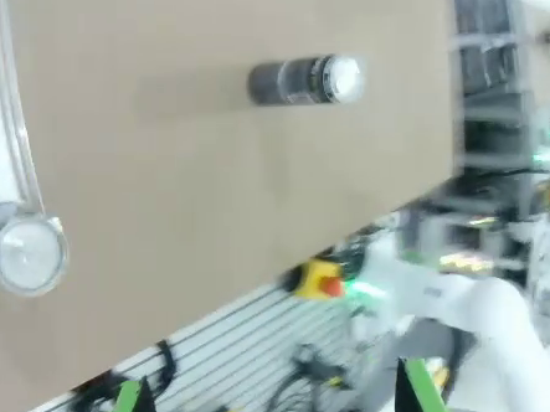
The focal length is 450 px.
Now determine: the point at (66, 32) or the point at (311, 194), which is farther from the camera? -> point at (311, 194)
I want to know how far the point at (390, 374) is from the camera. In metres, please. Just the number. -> 1.244
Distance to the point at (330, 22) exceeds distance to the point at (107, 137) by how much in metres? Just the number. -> 0.209
